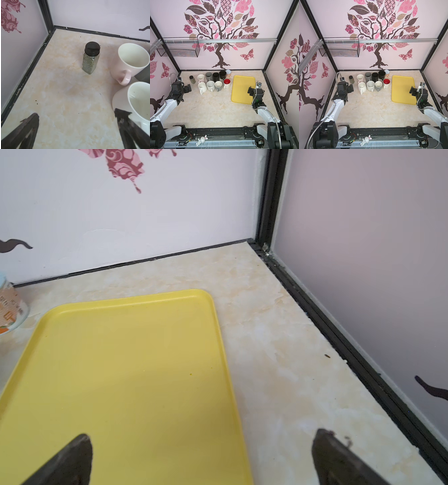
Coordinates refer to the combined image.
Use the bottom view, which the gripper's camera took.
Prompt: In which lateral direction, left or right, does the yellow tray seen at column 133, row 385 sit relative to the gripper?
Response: Left.

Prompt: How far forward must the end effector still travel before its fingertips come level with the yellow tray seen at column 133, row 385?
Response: Approx. 14.9 centimetres.

